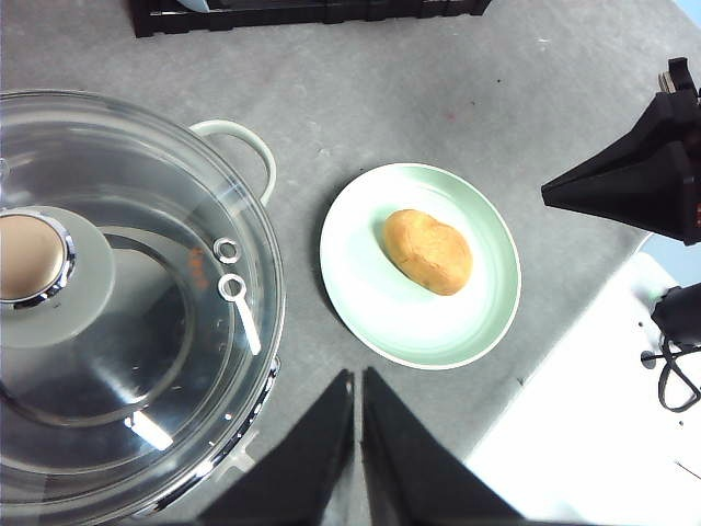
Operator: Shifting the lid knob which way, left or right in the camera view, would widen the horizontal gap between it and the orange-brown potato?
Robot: Left
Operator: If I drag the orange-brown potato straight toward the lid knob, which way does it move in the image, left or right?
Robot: Left
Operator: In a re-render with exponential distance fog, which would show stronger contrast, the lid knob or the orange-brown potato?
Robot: The lid knob
